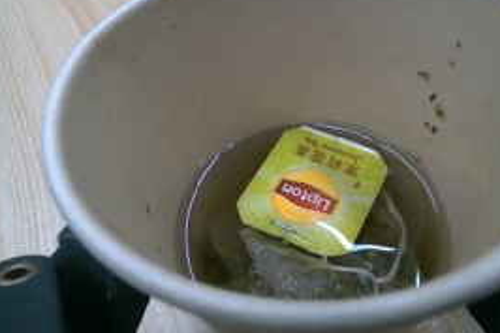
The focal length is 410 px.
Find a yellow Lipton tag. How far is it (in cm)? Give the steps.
Location: (307, 198)
Edges: (262, 167), (368, 211)
Size in pixels = sqrt((368 - 262)^2 + (211 - 167)^2) = 115 px
Physical size ≈ 2.2 cm
Depth = focal length * physical size / size in pixels = 410 * 2.2 / 115 = 7.8 cm
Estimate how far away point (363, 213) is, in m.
0.076
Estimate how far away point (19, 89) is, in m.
0.203
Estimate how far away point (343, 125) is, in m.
0.089
